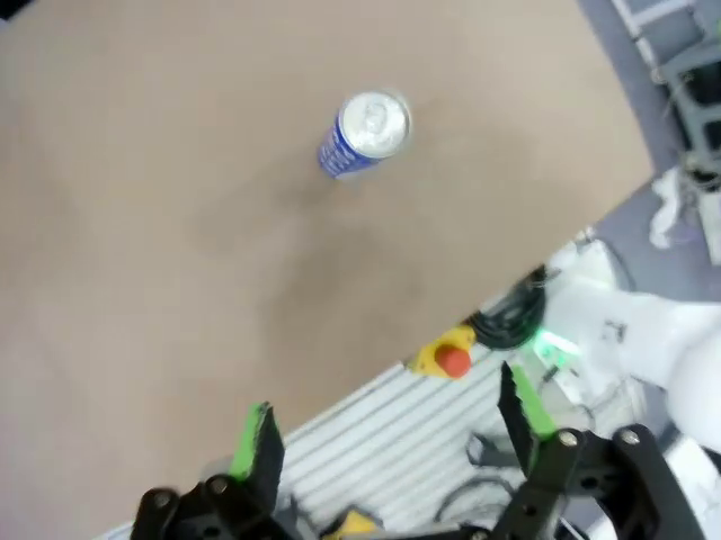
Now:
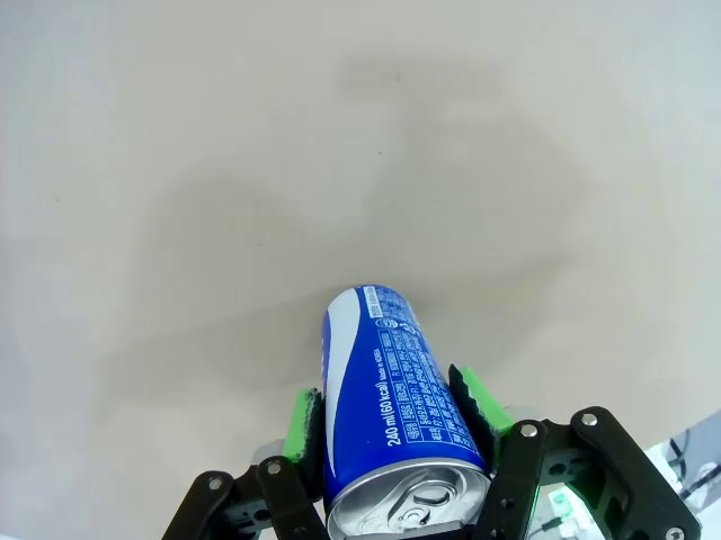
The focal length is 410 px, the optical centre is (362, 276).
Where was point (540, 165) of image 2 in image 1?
[399, 66]
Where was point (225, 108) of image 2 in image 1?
[242, 72]
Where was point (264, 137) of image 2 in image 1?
[264, 81]
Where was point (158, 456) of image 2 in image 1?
[220, 320]
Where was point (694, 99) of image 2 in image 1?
[475, 15]
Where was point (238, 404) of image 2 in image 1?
[275, 242]
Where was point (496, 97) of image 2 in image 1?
[367, 42]
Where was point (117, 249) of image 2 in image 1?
[187, 157]
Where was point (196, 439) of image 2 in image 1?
[249, 287]
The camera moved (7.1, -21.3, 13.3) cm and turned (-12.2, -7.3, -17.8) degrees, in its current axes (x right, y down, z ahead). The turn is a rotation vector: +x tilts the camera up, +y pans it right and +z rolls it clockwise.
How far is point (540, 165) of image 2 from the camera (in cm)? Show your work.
Match in image 1: (399, 66)
Lens distortion: too large to triangulate
Estimated depth ~ 20.0 cm
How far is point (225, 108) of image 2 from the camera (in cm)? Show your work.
Match in image 1: (242, 72)
Lens distortion: too large to triangulate
Estimated depth ~ 18.4 cm
